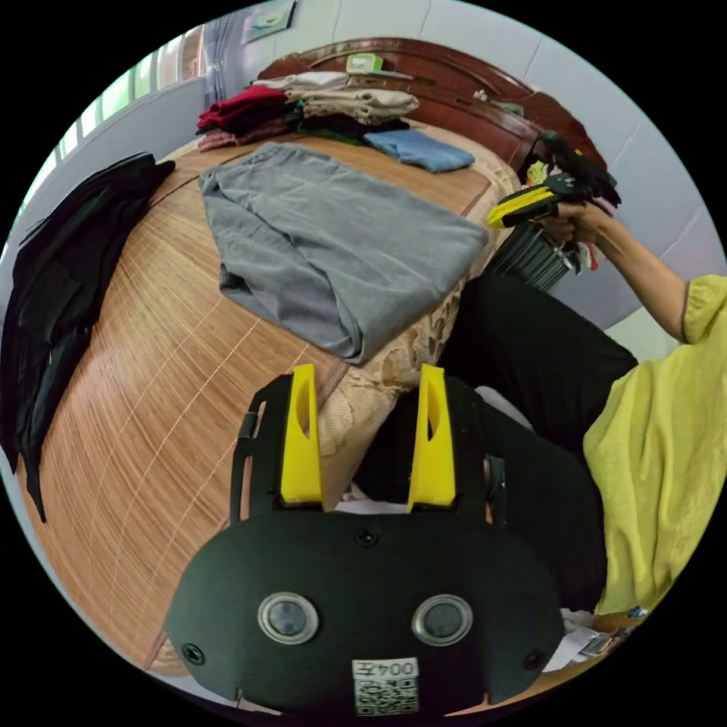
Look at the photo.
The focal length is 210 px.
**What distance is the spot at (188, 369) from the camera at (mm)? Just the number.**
272

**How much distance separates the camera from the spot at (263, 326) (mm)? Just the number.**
315

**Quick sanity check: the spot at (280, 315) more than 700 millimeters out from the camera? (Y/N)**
N

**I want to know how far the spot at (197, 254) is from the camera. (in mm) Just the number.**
355

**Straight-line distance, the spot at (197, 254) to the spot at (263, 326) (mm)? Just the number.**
298

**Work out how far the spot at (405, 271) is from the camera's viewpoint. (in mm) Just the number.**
375

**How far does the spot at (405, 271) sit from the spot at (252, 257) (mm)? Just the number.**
291

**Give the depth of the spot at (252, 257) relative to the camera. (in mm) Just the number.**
337

